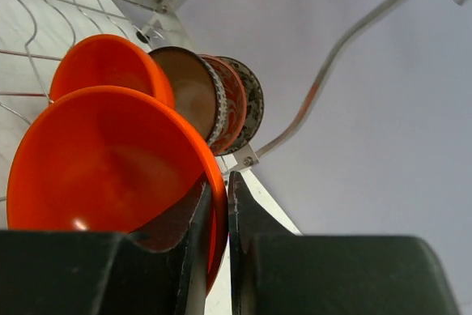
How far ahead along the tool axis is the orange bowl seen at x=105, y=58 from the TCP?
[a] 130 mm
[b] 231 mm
a
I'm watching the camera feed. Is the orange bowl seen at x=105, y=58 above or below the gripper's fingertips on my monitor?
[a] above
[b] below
a
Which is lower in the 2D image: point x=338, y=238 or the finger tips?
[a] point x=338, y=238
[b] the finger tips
a
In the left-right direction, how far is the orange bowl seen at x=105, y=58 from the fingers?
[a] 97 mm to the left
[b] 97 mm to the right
a
